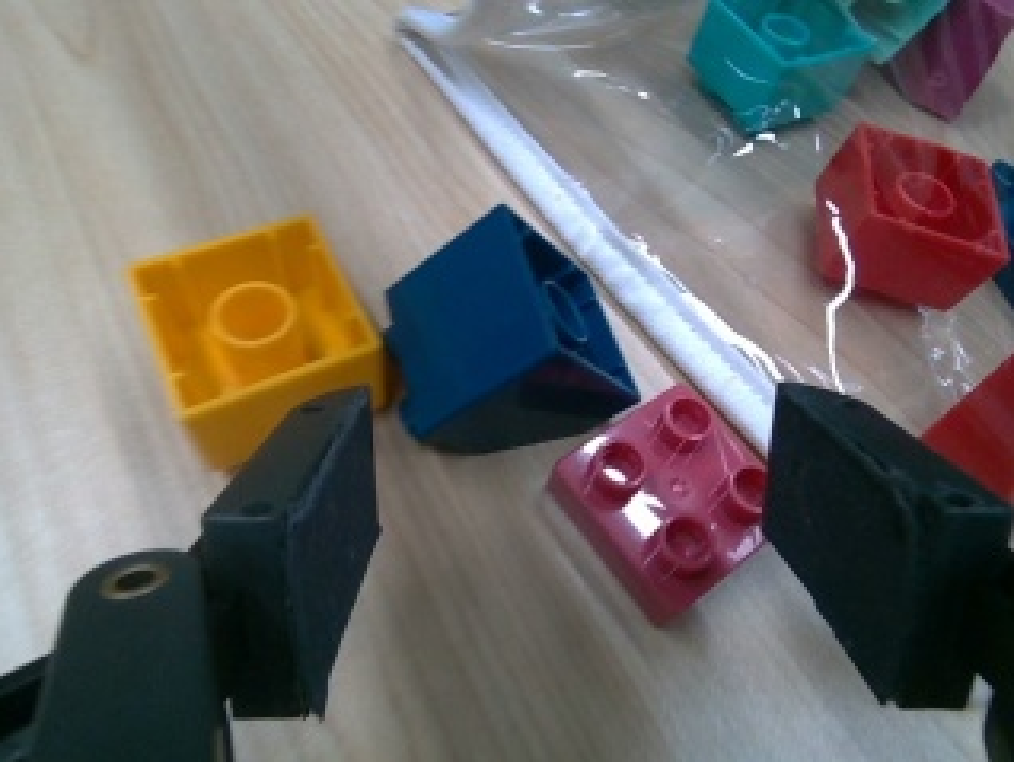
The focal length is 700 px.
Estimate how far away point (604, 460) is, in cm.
11.8
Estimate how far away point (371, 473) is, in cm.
9.2
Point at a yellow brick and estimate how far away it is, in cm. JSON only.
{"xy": [259, 333], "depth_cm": 11.7}
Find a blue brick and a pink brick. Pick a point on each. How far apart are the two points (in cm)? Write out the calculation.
Blue brick: at (502, 326), depth ≈ 11.3 cm
Pink brick: at (664, 498), depth ≈ 11.6 cm
Difference in the image plane ≈ 3.9 cm
Depth difference = 11.6 - 11.3 = 0.3 cm
Straight-line distance = sqrt(difference in the image plane^2 + depth difference^2) = sqrt(3.9^2 + 0.3^2) = 3.9 cm
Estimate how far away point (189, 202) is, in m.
0.15
